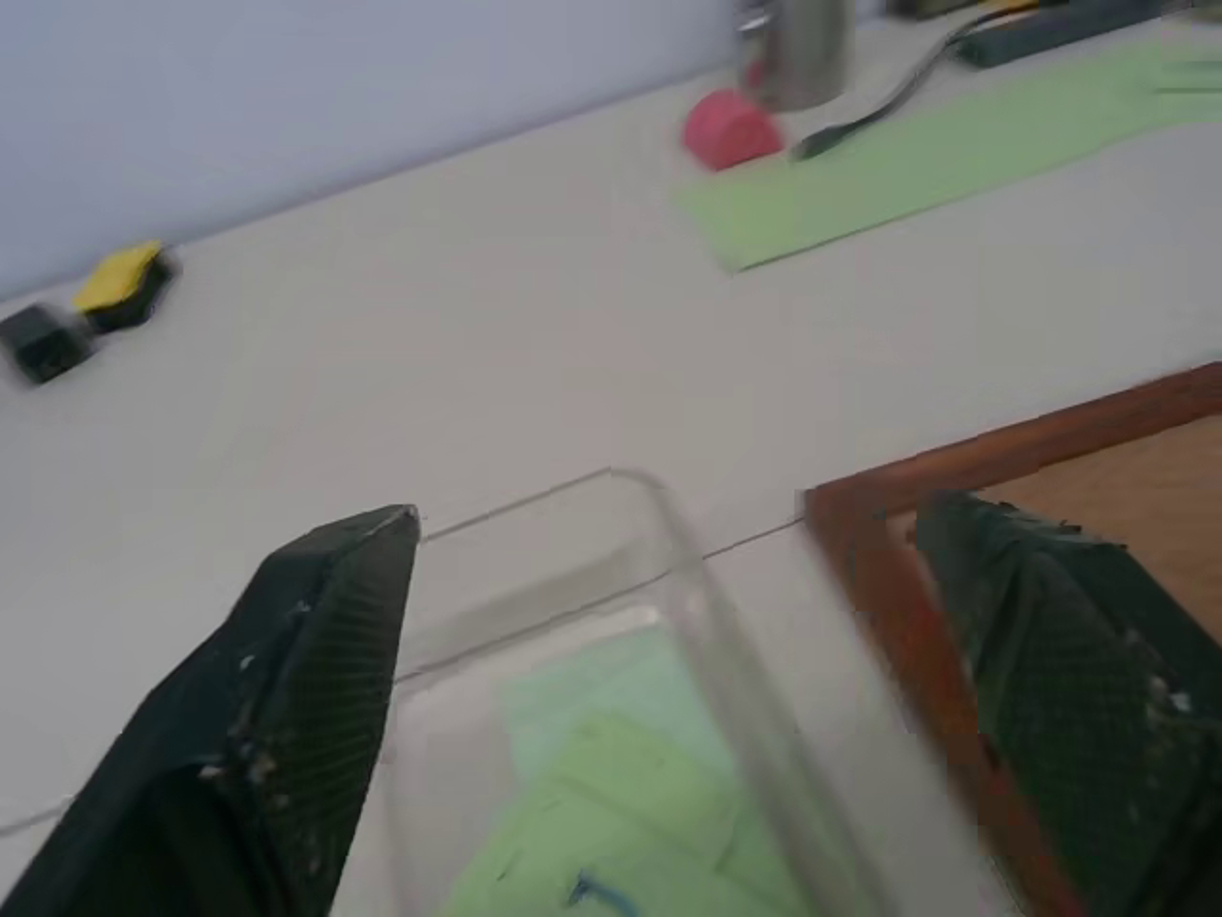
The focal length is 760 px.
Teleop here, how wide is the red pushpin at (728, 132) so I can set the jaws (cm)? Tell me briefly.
Side to side, the width of the red pushpin at (728, 132) is about 5.5 cm.
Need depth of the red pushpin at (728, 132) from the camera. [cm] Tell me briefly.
The camera sees the red pushpin at (728, 132) at a depth of 42.7 cm.
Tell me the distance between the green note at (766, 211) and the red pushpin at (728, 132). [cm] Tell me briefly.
distance from the green note at (766, 211) to the red pushpin at (728, 132) is roughly 6.9 cm
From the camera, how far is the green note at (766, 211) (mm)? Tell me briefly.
From the viewpoint of this photo, the green note at (766, 211) is 391 mm away.
